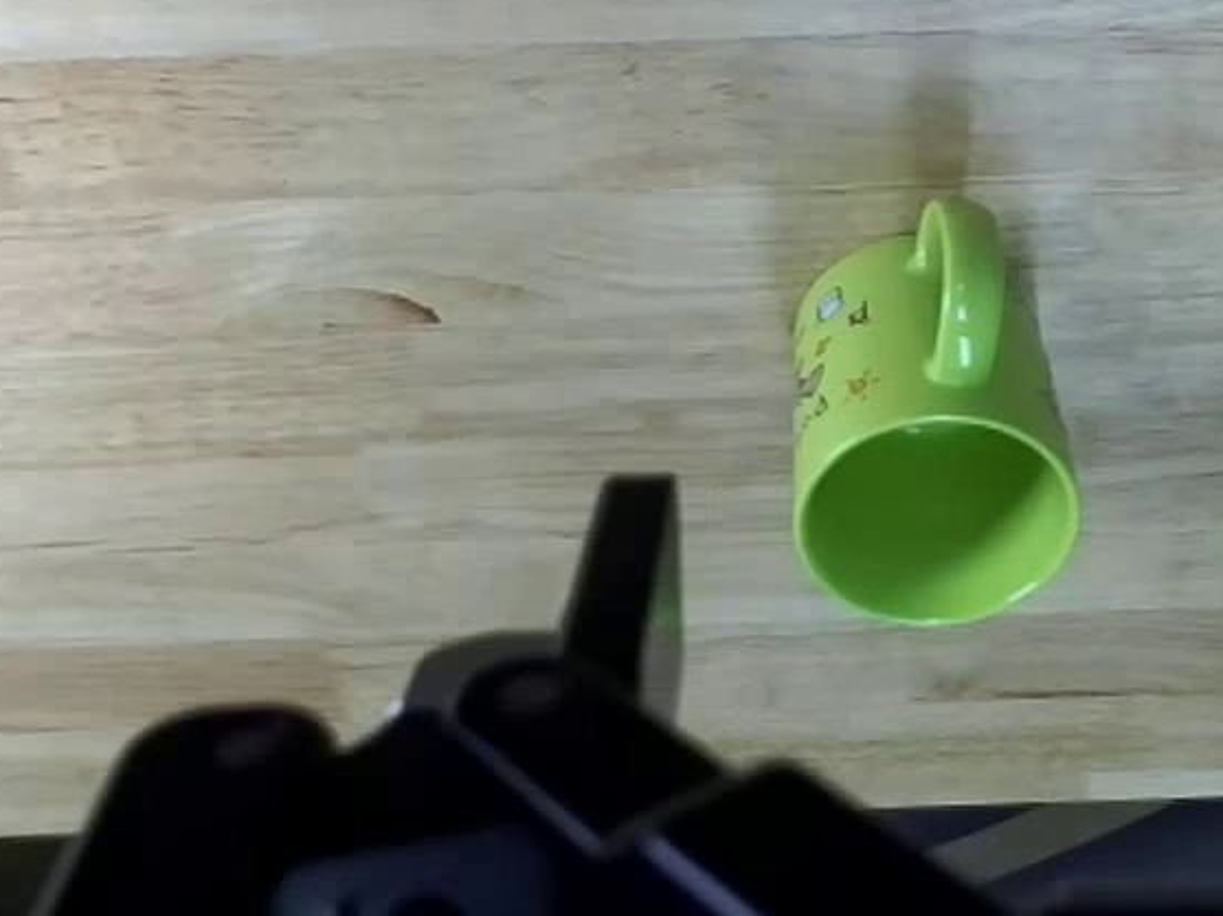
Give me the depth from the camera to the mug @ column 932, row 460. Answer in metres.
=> Approximately 0.551 metres.
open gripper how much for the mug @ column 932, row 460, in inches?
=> Probably around 3.1 inches.
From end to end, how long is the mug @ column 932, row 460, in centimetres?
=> Best guess, 12.3 centimetres.
